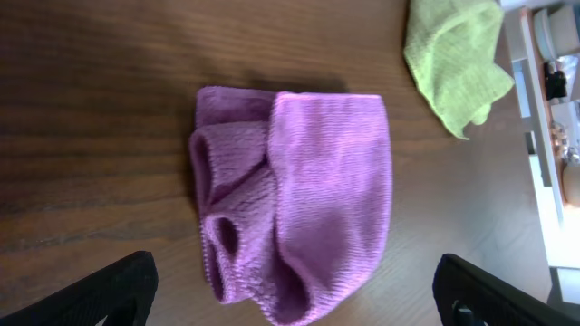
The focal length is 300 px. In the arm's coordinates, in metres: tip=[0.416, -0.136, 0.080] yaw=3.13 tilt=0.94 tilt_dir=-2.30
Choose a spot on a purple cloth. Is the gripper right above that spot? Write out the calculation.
Purple cloth: pixel (291, 149)
Spot straight below the gripper: (181, 247)
Gap right in the picture: about 0.053 m
Gap up in the picture: about 0.059 m
Picture right, in the arm's axes = (cos(yaw), sin(yaw)) = (cos(3.13), sin(3.13)) = (-1.000, 0.012)
Picture up, in the arm's axes = (-sin(yaw), cos(yaw)) = (-0.012, -1.000)
Move = gap right * picture right + gap up * picture up = 0.053 * (-1.000, 0.012) + 0.059 * (-0.012, -1.000) = (-0.054, -0.058) m
New position = tip + move = (0.416, -0.136) + (-0.054, -0.058) = (0.362, -0.194) m
Length of the move = sqrt((-0.054)^2 + (-0.058)^2) = 0.079 m
Lined up (within 0.02 m)? 0.079 >= 0.02, so no
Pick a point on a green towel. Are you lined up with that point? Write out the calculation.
Green towel: pixel (459, 103)
Spot straight below the gripper: (181, 247)
Gap right in the picture: about 0.378 m
Gap up in the picture: about 0.182 m
Picture right, in the arm's axes = (cos(yaw), sin(yaw)) = (cos(3.13), sin(3.13)) = (-1.000, 0.012)
Picture up, in the arm's axes = (-sin(yaw), cos(yaw)) = (-0.012, -1.000)
Move = gap right * picture right + gap up * picture up = 0.378 * (-1.000, 0.012) + 0.182 * (-0.012, -1.000) = (-0.380, -0.177) m
New position = tip + move = (0.416, -0.136) + (-0.380, -0.177) = (0.036, -0.313) m
Length of the move = sqrt((-0.380)^2 + (-0.177)^2) = 0.419 m
Lined up (within 0.02 m)? 0.419 >= 0.02, so no
